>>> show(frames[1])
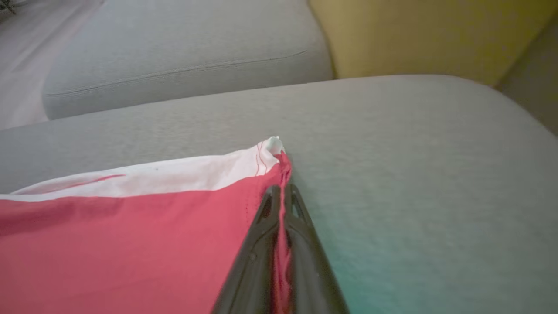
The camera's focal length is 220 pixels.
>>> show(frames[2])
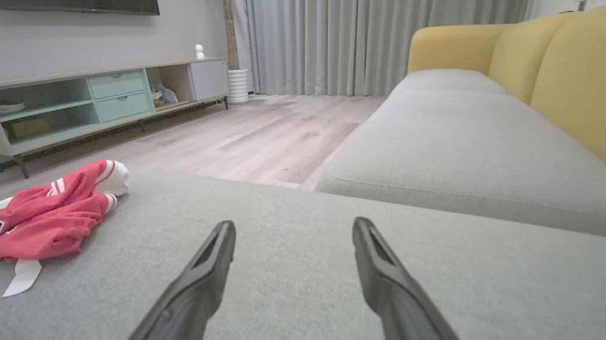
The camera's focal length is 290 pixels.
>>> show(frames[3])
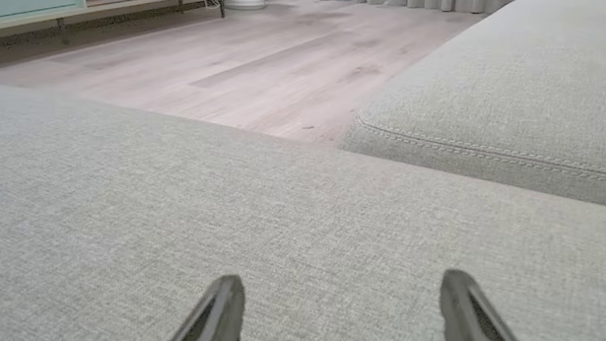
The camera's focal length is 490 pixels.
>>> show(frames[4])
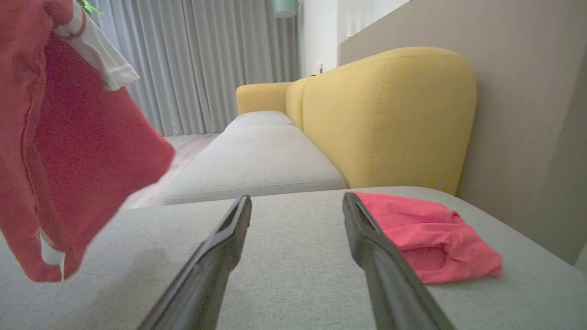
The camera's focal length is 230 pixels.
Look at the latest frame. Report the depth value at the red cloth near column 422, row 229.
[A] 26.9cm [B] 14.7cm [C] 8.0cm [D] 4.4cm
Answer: A
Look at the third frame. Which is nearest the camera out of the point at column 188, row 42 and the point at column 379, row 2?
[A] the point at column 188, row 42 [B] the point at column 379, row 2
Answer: A
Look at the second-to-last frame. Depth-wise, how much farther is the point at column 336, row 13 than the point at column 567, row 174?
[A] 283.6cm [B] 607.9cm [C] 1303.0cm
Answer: A
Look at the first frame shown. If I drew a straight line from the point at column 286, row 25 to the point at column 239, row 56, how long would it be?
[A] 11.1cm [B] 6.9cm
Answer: A
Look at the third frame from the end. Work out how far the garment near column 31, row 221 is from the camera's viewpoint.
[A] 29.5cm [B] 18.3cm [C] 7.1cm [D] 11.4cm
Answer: A
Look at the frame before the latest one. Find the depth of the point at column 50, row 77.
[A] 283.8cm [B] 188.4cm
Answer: B
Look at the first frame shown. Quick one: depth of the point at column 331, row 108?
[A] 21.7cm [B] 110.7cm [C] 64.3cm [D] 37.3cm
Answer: A
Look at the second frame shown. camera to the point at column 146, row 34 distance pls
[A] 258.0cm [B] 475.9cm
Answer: A
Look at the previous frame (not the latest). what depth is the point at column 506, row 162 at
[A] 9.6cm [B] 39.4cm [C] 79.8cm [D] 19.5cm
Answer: B
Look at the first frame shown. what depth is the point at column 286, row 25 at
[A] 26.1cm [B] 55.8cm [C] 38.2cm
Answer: C
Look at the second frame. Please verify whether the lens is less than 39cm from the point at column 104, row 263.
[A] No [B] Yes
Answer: B
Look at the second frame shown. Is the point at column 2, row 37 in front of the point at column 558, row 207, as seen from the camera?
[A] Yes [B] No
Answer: B
